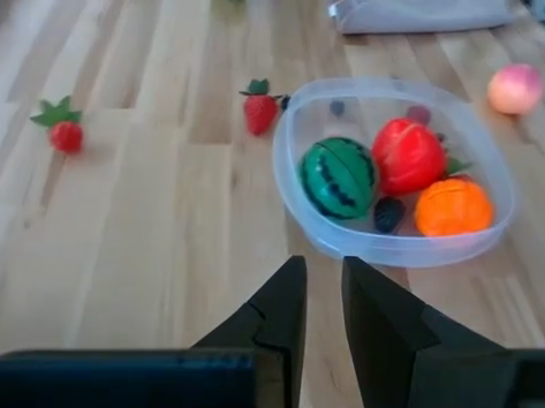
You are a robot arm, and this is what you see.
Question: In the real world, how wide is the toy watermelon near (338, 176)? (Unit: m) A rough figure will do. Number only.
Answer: 0.05

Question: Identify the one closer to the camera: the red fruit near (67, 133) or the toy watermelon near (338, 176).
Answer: toy watermelon

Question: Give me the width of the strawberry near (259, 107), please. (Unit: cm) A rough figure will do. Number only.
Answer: 3

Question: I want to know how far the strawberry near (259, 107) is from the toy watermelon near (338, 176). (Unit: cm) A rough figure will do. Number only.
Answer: 13

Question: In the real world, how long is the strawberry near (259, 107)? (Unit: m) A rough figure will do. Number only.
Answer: 0.05

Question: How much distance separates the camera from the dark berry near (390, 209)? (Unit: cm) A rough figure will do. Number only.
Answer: 27

